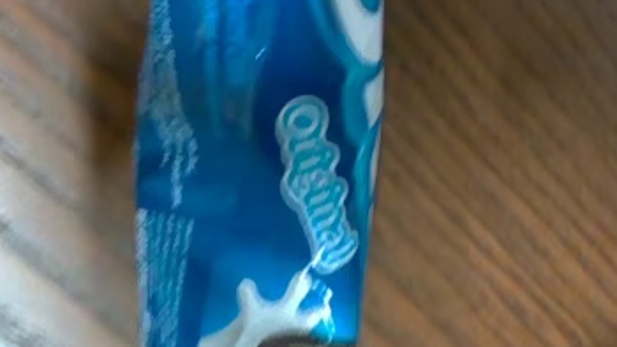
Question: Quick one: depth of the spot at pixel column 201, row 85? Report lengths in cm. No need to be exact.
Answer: 10 cm, roughly.

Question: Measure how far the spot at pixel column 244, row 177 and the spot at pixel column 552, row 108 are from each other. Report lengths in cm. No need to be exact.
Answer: 10 cm

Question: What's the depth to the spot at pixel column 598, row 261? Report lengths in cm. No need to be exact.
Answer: I'd say 18 cm.

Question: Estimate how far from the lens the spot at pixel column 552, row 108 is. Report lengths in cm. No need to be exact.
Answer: Its depth is about 16 cm.

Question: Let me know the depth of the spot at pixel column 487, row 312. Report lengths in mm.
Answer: Its depth is about 172 mm.

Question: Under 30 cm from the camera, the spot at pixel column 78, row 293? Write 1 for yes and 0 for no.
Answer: 1

